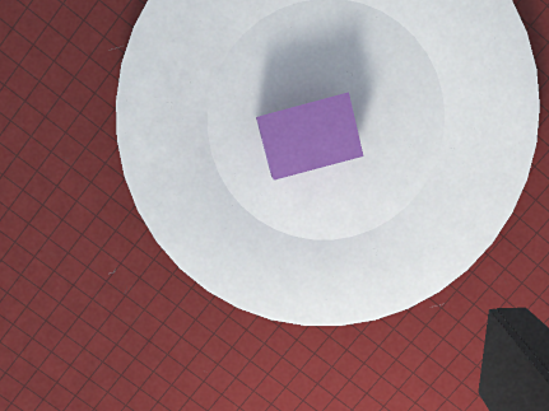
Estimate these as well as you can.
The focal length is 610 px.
Query: I'd like the distance from the camera to the surface at column 313, row 96.
[A] 385 millimeters [B] 182 millimeters
Result: [A] 385 millimeters
Query: Checking: how far is the block at column 310, row 136 from my camera right now?
[A] 357 millimeters [B] 629 millimeters
Result: [A] 357 millimeters
Query: At what distance from the camera does the plate at column 307, row 42 appear?
[A] 174 millimeters [B] 833 millimeters [C] 1824 millimeters [D] 381 millimeters
Result: [D] 381 millimeters
Query: how about the surface at column 483, row 275, is it farther than 280 millimeters from the camera
[A] No [B] Yes
Result: [B] Yes
Query: What distance separates the surface at column 144, row 248 from the camera?
[A] 96 millimeters [B] 194 millimeters [C] 396 millimeters
Result: [C] 396 millimeters
Query: What depth does the camera see the surface at column 373, row 130 at?
[A] 390 millimeters [B] 152 millimeters [C] 243 millimeters [D] 625 millimeters
Result: [A] 390 millimeters
